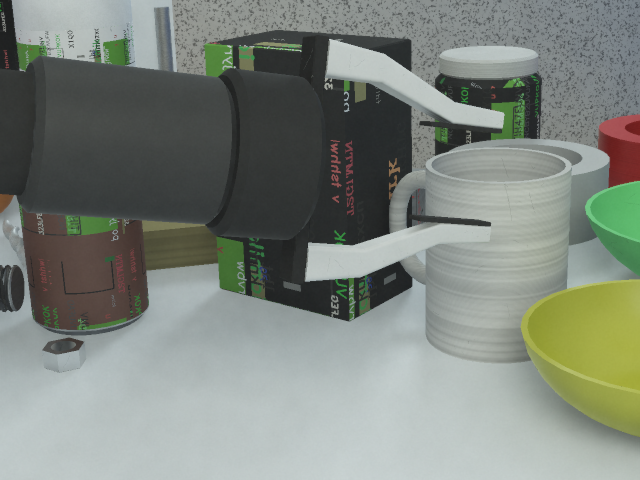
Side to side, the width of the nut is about 2.1 cm.
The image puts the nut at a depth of 56.0 cm.
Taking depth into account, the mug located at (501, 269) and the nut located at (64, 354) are 22.4 cm apart.
